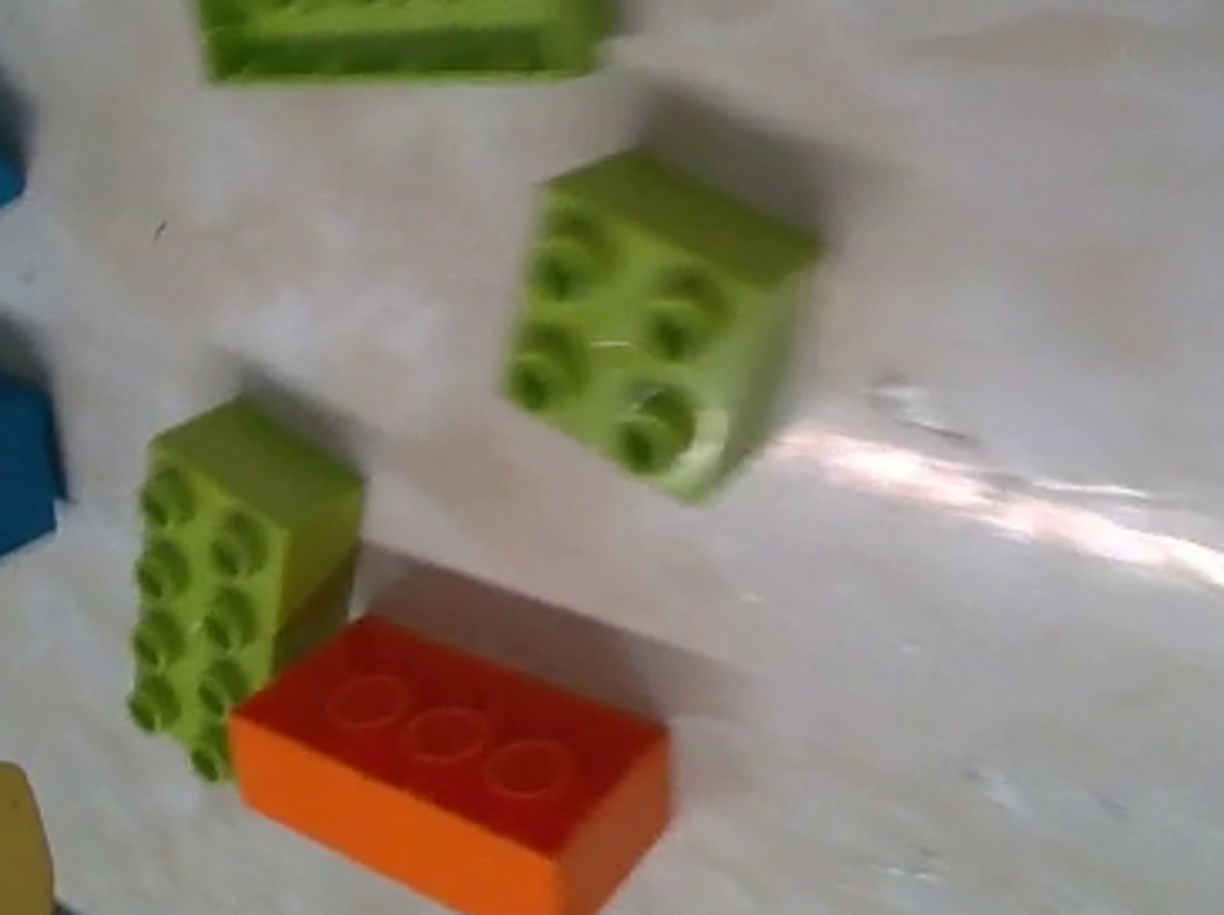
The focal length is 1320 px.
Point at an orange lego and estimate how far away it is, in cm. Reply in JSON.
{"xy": [501, 792], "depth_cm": 19.4}
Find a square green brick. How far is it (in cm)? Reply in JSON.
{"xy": [665, 289], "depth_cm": 15.3}
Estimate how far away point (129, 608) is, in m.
0.272
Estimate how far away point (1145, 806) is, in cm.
16.6
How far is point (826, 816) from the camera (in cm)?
19.4
